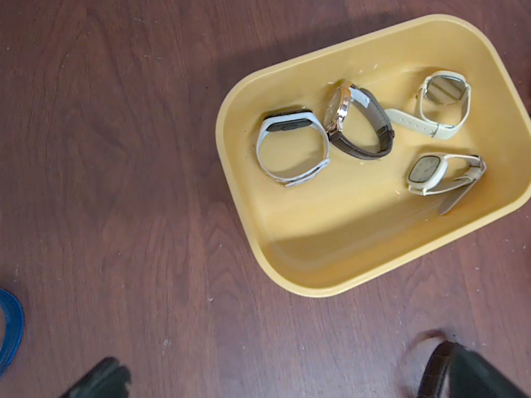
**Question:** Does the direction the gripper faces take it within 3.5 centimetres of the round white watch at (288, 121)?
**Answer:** Yes

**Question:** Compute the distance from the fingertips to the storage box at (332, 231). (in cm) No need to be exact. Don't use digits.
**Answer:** Twenty-one centimetres

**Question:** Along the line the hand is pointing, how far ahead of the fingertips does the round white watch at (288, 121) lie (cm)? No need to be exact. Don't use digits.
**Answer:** Twenty-two centimetres

